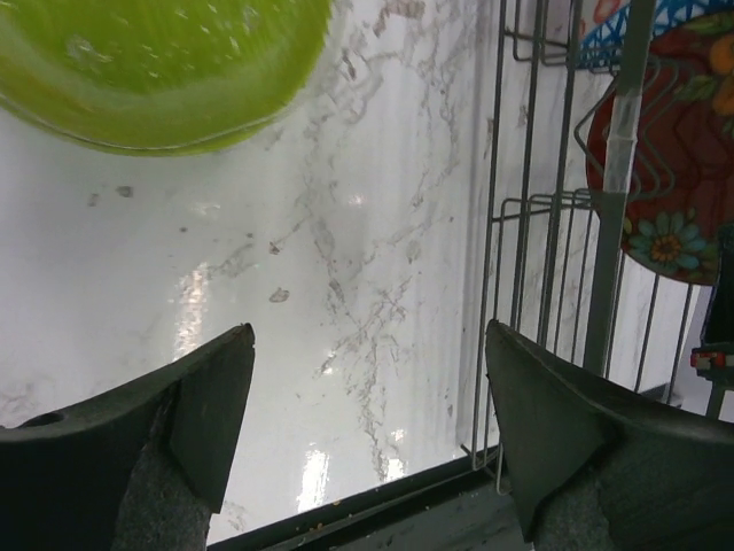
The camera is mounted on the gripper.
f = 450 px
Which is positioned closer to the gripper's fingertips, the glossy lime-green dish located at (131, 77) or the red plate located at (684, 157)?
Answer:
The glossy lime-green dish
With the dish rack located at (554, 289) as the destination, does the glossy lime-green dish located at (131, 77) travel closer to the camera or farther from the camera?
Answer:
Farther
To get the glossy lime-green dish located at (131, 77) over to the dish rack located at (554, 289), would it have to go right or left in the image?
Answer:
Right
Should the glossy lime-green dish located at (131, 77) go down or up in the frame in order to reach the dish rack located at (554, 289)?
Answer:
Down
